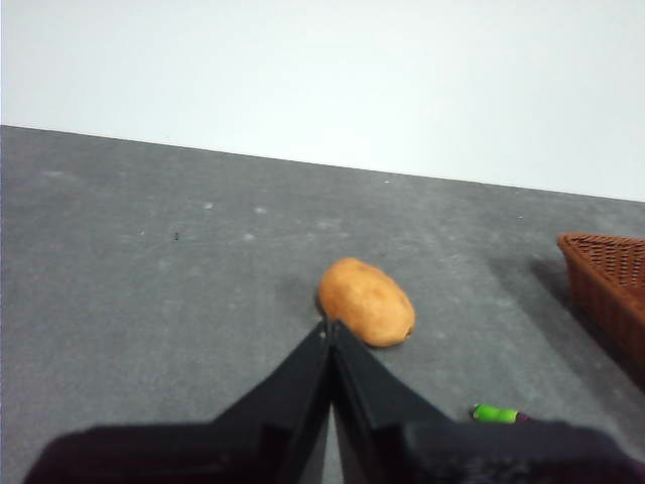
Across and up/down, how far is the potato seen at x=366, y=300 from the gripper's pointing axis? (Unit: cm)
right 3.0 cm, then down 10.5 cm

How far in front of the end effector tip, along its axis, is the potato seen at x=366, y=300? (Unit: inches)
8.7 in

